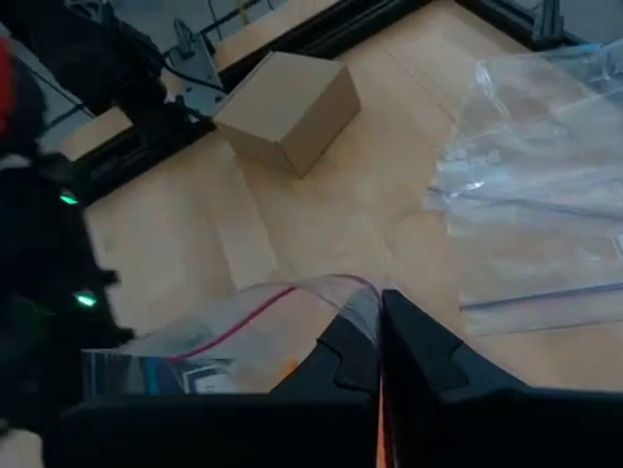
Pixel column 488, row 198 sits thirty-two centimetres from the camera.
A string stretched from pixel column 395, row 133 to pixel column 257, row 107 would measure thirteen centimetres.
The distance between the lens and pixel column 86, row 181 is fifty-one centimetres.
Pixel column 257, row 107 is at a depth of forty-one centimetres.
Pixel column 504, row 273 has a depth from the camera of twenty-eight centimetres.
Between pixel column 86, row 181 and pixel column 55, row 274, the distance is thirty-three centimetres.
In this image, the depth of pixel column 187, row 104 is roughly fifty-one centimetres.
